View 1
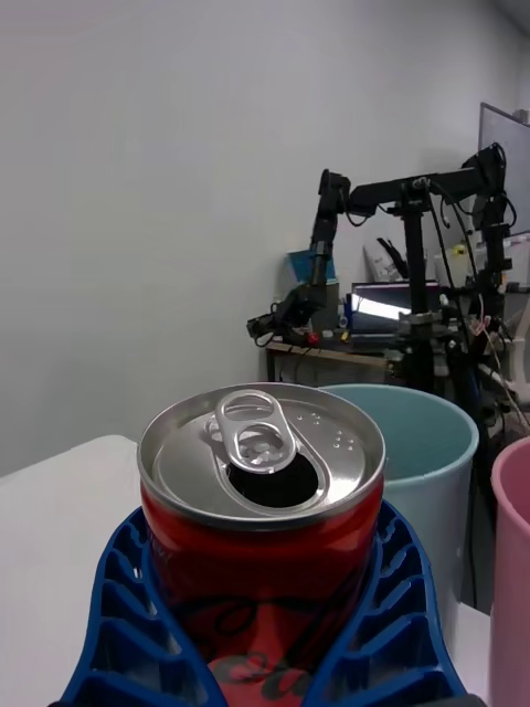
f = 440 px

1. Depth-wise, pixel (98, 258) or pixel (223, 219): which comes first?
pixel (98, 258)
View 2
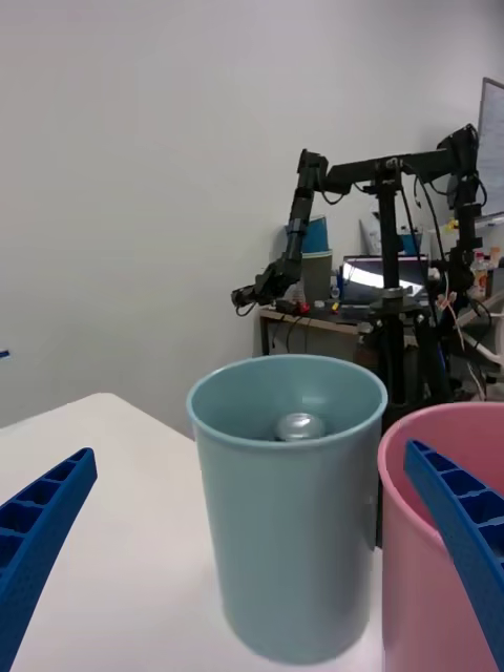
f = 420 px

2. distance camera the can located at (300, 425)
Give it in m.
0.40
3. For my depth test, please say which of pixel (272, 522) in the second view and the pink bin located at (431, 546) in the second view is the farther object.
pixel (272, 522) in the second view
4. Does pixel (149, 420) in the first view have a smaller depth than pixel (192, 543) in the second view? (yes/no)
No
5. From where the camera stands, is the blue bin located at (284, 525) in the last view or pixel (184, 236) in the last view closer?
blue bin located at (284, 525) in the last view
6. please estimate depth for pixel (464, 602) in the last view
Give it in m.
0.19
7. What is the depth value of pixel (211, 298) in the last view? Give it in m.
1.74
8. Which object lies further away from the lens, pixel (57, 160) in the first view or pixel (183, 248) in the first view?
pixel (183, 248) in the first view
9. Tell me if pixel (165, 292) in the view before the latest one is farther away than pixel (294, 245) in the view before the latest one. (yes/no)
No
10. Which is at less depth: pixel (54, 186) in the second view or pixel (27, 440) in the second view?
pixel (27, 440) in the second view
